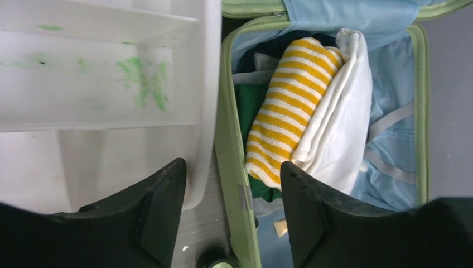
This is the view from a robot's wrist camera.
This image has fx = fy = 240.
Do we move right or left to line up with the yellow-striped cloth at (310, 62)?
Answer:
right
how far ahead of the gripper tips is the yellow-striped cloth at (310, 62) along its axis
Give it in inches. Leave out the unit.
Answer:
7.2
